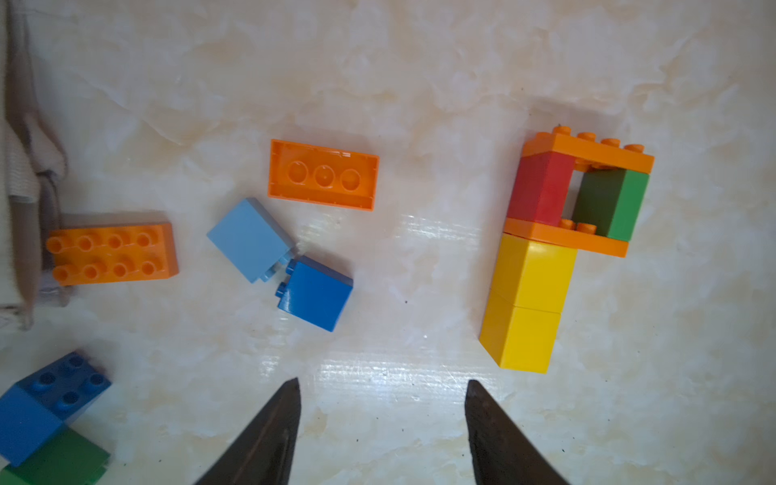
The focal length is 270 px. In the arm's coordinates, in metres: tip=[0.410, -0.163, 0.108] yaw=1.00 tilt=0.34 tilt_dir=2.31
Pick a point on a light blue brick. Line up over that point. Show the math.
Light blue brick: pixel (249, 239)
Where the gripper would land: (370, 294)
Error right in the picture ≈ -0.073 m
Error up in the picture ≈ 0.040 m
Picture right, in the arm's axes = (cos(yaw), sin(yaw)) = (cos(1.00), sin(1.00)) = (0.540, 0.841)
Picture up, in the arm's axes = (-sin(yaw), cos(yaw)) = (-0.841, 0.540)
Move = error right · picture right + error up · picture up = -0.073 · (0.540, 0.841) + 0.040 · (-0.841, 0.540) = (-0.073, -0.040) m
New position = tip + move = (0.410, -0.163) + (-0.073, -0.040) = (0.337, -0.203) m
Length of the move = √((-0.073)² + (-0.040)²) = 0.083 m
Lined up before the move (within 0.02 m)? 0.083 ≥ 0.02, so no
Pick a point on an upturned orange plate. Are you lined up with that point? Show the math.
Upturned orange plate: pixel (323, 174)
Where the gripper would land: (370, 294)
Error right in the picture ≈ -0.028 m
Error up in the picture ≈ 0.077 m
Picture right, in the arm's axes = (cos(yaw), sin(yaw)) = (cos(1.00), sin(1.00)) = (0.540, 0.841)
Picture up, in the arm's axes = (-sin(yaw), cos(yaw)) = (-0.841, 0.540)
Move = error right · picture right + error up · picture up = -0.028 · (0.540, 0.841) + 0.077 · (-0.841, 0.540) = (-0.080, 0.018) m
New position = tip + move = (0.410, -0.163) + (-0.080, 0.018) = (0.330, -0.145) m
Length of the move = √((-0.080)² + 0.018²) = 0.082 m
Lined up (within 0.02 m)? 0.082 ≥ 0.02, so no
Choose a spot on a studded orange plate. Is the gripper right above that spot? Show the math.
Studded orange plate: pixel (111, 254)
Where the gripper would land: (370, 294)
Error right in the picture ≈ -0.156 m
Error up in the picture ≈ 0.032 m
Picture right, in the arm's axes = (cos(yaw), sin(yaw)) = (cos(1.00), sin(1.00)) = (0.540, 0.841)
Picture up, in the arm's axes = (-sin(yaw), cos(yaw)) = (-0.841, 0.540)
Move = error right · picture right + error up · picture up = -0.156 · (0.540, 0.841) + 0.032 · (-0.841, 0.540) = (-0.111, -0.114) m
New position = tip + move = (0.410, -0.163) + (-0.111, -0.114) = (0.299, -0.277) m
Length of the move = √((-0.111)² + (-0.114)²) = 0.159 m
Lined up (within 0.02 m)? 0.159 ≥ 0.02, so no
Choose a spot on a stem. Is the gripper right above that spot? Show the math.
Stem: pixel (526, 302)
Where the gripper would land: (370, 294)
Error right in the picture ≈ 0.097 m
Error up in the picture ≈ 0.002 m
Picture right, in the arm's axes = (cos(yaw), sin(yaw)) = (cos(1.00), sin(1.00)) = (0.540, 0.841)
Picture up, in the arm's axes = (-sin(yaw), cos(yaw)) = (-0.841, 0.540)
Move = error right · picture right + error up · picture up = 0.097 · (0.540, 0.841) + 0.002 · (-0.841, 0.540) = (0.051, 0.083) m
New position = tip + move = (0.410, -0.163) + (0.051, 0.083) = (0.461, -0.080) m
Length of the move = √(0.051² + 0.083²) = 0.097 m
Lined up (within 0.02 m)? 0.097 ≥ 0.02, so no
